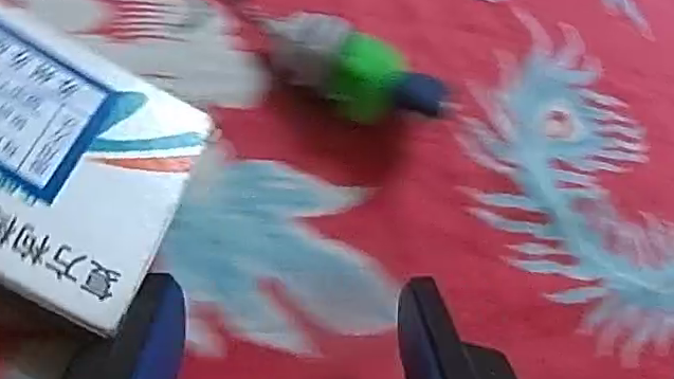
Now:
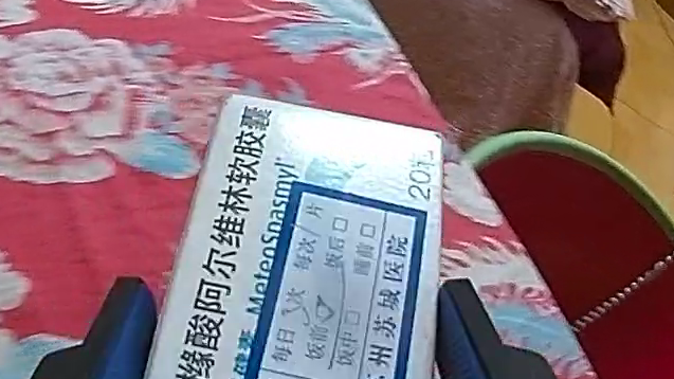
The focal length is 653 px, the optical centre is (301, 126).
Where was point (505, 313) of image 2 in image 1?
out of view
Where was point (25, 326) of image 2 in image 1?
[252, 142]
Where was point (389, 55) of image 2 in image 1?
out of view
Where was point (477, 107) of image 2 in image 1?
hidden
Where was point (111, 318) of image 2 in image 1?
on the gripper
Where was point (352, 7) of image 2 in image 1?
out of view
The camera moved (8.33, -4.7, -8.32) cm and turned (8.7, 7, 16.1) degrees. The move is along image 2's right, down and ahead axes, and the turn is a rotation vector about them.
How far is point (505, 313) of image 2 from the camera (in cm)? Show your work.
In image 1: out of view, so can't triangulate
Depth by eye ≈ 30.8 cm
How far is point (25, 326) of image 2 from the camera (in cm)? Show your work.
In image 1: (252, 142)
Lens distortion: too large to triangulate
Depth by eye ≈ 23.3 cm
